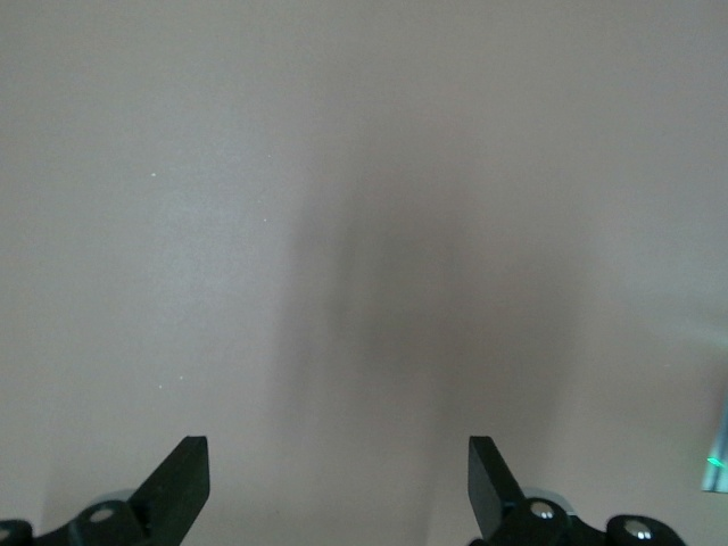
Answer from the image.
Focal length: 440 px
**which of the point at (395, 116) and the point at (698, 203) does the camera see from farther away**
The point at (698, 203)

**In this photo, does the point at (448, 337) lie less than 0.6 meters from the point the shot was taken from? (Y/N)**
Y

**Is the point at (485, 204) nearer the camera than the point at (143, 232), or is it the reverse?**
The point at (143, 232)

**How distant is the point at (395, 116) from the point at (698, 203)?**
0.330 meters

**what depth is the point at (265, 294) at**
0.374 meters

